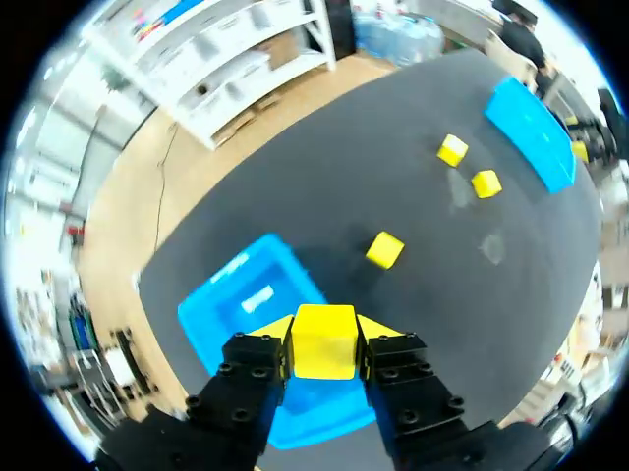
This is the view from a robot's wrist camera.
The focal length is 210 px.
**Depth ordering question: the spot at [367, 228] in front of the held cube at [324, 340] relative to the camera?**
no

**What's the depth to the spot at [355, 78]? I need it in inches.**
Maybe 47.3 in.

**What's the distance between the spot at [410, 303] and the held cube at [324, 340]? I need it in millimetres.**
Roughly 179 mm.

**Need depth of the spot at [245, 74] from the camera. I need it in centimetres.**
Roughly 88.3 cm.

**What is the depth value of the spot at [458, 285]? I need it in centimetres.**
I'd estimate 22.9 cm.

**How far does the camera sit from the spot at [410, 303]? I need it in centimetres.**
About 23.5 cm.

